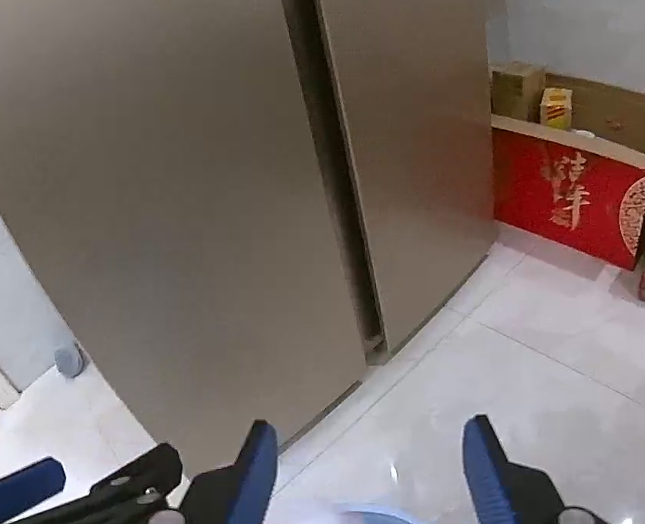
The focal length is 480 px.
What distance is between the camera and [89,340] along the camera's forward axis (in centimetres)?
52.4

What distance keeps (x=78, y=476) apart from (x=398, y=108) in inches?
38.82

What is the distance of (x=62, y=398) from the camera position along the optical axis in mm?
1080

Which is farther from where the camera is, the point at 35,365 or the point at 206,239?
the point at 35,365

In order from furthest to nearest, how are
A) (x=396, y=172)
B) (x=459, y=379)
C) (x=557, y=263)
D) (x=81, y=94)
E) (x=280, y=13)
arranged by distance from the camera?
1. (x=557, y=263)
2. (x=459, y=379)
3. (x=396, y=172)
4. (x=280, y=13)
5. (x=81, y=94)

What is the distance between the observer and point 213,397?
68.7 cm

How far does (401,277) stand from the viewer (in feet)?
2.979

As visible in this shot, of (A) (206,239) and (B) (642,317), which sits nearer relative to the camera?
(A) (206,239)

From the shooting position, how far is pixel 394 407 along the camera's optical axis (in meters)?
0.877

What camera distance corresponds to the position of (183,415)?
656 mm

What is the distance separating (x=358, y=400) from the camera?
2.971 ft

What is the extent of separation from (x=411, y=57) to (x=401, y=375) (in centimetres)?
60.8

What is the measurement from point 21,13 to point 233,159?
1.051 feet

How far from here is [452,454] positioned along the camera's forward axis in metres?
0.766

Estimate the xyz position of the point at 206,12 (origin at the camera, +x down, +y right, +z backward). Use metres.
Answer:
(-0.286, -0.137, -0.480)

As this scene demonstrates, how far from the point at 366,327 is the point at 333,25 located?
0.561 metres

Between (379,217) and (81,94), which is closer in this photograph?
(81,94)

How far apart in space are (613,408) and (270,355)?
0.642 metres

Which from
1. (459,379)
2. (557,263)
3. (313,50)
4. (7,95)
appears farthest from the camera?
(557,263)

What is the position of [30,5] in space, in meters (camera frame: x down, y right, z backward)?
(-0.255, -0.287, -0.347)

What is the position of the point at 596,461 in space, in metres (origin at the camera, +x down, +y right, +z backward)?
(0.340, 0.474, -0.675)

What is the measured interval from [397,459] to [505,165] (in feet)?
2.543

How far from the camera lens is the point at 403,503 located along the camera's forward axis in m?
0.711
